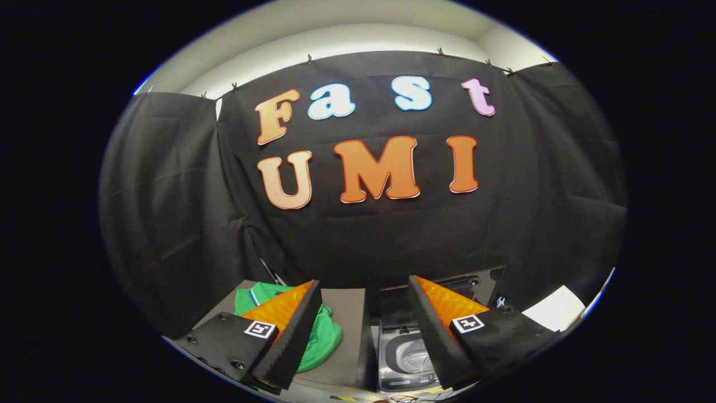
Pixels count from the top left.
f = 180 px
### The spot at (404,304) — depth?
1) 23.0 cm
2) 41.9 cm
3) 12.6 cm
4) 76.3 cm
2

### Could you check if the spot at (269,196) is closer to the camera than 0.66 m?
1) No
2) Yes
1

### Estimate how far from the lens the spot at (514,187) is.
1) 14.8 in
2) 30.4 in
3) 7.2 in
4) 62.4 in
2

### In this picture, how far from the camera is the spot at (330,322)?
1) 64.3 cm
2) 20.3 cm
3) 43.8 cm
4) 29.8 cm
4

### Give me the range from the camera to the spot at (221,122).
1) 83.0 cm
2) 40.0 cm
1

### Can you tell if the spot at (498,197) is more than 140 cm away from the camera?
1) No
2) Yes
1

